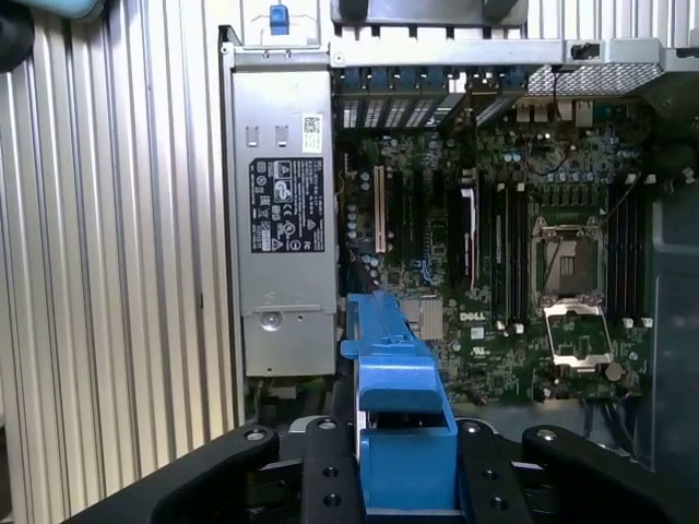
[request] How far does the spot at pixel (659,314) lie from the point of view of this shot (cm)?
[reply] 44.9 cm
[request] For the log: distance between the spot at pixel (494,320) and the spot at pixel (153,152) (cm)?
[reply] 40.4 cm
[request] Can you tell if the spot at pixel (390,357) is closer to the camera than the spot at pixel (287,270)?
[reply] yes
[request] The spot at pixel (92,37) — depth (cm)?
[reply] 45.2 cm
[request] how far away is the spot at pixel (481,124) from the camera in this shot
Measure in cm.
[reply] 42.9 cm
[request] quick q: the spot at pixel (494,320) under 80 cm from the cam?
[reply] yes
